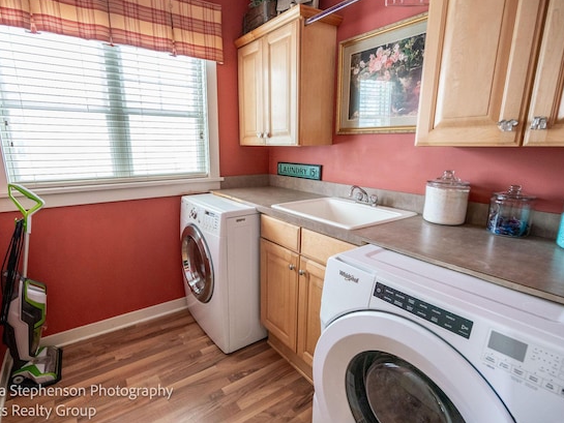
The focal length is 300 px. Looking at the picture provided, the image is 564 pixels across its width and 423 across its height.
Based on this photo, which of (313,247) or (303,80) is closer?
(313,247)

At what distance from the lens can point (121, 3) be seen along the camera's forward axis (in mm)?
1715

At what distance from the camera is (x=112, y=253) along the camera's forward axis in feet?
6.67

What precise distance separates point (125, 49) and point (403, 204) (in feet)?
6.57

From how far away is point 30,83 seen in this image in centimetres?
161

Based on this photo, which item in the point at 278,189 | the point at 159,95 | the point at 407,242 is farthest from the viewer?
the point at 278,189

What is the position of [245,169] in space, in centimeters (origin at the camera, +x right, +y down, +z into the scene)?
(-33, -37, 258)

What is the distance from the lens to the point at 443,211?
1433 mm

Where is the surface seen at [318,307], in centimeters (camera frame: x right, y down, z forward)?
(18, 49, 153)

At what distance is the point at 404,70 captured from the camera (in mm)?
1643

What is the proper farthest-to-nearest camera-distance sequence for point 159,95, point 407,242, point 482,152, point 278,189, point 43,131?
point 278,189 > point 159,95 > point 43,131 > point 482,152 > point 407,242

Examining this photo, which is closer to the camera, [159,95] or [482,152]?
[482,152]

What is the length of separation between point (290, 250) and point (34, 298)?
4.68ft

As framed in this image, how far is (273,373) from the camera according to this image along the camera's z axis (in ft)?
5.86

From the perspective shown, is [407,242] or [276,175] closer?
[407,242]

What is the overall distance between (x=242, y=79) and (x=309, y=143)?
2.79ft

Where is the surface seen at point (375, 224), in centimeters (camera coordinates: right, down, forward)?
(43, 6, 142)

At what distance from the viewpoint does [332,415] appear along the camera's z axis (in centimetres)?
113

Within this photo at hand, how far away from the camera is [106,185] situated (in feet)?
6.27

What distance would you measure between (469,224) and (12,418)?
8.04 feet

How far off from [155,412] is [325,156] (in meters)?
1.87

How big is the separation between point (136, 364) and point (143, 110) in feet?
5.55

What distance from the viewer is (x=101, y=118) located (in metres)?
1.87
